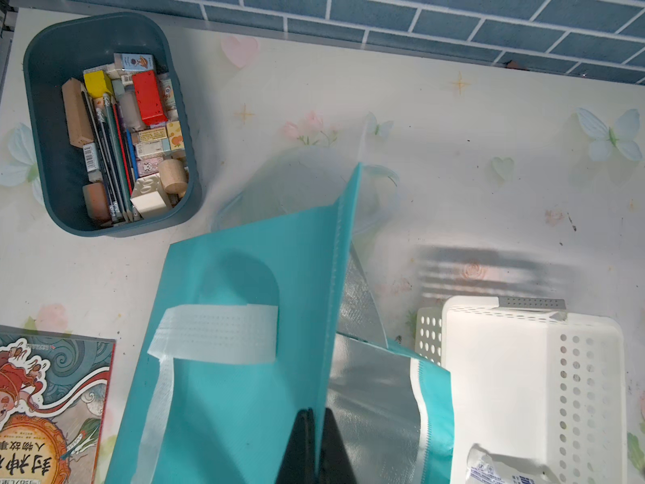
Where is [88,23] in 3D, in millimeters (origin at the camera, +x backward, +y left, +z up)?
(-330, 279, 242)

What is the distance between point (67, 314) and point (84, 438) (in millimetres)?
142

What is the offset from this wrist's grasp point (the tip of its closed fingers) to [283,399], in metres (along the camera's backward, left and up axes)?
(-0.023, 0.015, -0.008)

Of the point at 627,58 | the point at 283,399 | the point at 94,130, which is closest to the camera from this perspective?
the point at 283,399

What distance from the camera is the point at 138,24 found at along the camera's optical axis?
1.118 feet

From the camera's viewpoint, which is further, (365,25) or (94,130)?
(365,25)

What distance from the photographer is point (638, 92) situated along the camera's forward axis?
18.29 inches

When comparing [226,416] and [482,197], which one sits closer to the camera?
[226,416]

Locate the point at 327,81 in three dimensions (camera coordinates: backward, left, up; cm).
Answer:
(-41.6, -0.6, 22.0)

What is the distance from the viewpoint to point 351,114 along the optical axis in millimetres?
411

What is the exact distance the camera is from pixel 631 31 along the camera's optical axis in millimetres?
407

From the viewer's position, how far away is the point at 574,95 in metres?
0.452

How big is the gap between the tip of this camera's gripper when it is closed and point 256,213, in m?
0.308

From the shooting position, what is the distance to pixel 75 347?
0.322 metres

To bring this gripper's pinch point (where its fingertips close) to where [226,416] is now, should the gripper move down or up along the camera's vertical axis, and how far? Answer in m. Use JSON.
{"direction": "down", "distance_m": 0.029}

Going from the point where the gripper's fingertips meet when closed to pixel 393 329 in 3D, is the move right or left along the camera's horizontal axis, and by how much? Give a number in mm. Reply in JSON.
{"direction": "right", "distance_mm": 98}

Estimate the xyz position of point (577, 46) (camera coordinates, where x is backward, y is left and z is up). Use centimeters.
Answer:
(-43.3, -37.7, 27.0)

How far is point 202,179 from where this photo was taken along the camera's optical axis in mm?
373

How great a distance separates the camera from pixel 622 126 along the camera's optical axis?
0.451 metres

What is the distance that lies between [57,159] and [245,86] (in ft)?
0.814

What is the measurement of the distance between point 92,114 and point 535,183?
621mm

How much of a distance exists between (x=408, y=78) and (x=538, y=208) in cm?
26.5

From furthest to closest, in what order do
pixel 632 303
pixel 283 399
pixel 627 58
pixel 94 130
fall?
pixel 627 58 > pixel 632 303 > pixel 94 130 > pixel 283 399

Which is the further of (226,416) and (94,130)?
(94,130)

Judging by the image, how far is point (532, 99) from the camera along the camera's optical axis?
444 mm

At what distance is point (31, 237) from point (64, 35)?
235 millimetres

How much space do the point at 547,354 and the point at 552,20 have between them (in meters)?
0.429
